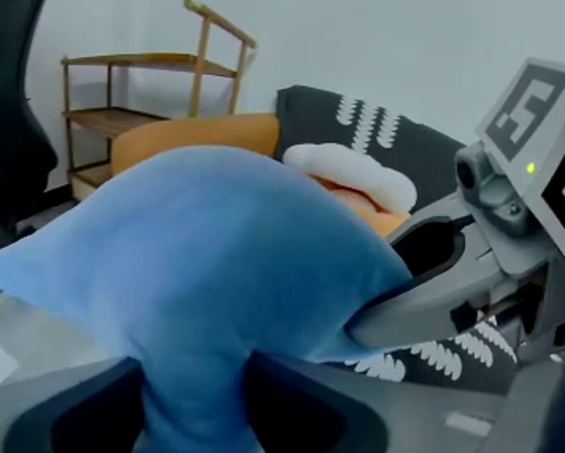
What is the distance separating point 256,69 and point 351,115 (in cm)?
36.6

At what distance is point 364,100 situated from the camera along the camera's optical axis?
2.449 feet

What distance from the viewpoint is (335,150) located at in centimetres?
51.1

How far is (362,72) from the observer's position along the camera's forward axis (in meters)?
0.718

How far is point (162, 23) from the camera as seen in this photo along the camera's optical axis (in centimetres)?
74.9

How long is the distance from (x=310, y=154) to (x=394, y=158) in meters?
0.329

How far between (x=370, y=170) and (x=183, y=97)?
2.643 ft

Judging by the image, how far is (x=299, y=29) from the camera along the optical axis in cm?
70.4

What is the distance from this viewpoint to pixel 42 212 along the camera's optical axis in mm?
739

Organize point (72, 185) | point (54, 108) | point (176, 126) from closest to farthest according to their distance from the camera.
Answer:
1. point (176, 126)
2. point (54, 108)
3. point (72, 185)

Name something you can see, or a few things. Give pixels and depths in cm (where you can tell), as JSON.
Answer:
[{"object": "blue pillow", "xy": [196, 301]}, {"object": "wooden rack", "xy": [113, 121], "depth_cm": 71.4}]

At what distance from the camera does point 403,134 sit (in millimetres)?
703

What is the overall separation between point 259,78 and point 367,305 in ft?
2.865

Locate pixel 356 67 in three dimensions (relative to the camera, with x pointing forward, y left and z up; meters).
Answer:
(0.717, -0.255, 0.484)

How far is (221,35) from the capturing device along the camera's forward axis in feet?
2.455

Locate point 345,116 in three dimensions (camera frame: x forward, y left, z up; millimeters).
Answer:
(726, -198, 322)

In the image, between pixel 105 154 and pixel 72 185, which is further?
pixel 105 154

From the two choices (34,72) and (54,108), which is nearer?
(34,72)
